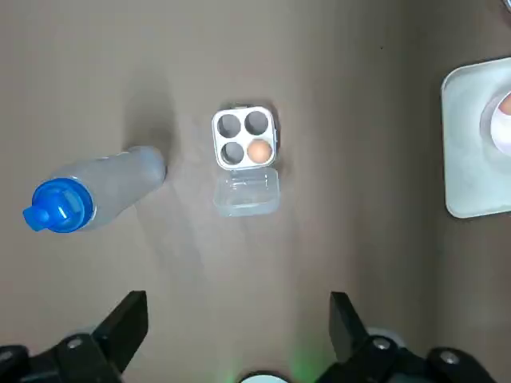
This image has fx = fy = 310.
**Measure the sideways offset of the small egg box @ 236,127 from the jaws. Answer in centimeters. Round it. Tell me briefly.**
About 3 cm to the left.

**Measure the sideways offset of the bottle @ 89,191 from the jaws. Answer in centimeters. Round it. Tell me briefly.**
About 19 cm to the left.

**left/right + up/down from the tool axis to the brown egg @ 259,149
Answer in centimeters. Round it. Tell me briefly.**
Jog 1 cm to the right and 8 cm up.

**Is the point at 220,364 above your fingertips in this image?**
No.

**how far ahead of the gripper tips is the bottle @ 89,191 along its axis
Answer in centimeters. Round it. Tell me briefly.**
Approximately 21 cm.

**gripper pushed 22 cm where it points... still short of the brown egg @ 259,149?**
yes

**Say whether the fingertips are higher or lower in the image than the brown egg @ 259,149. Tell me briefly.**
In the image, the fingertips appear lower than the brown egg @ 259,149.

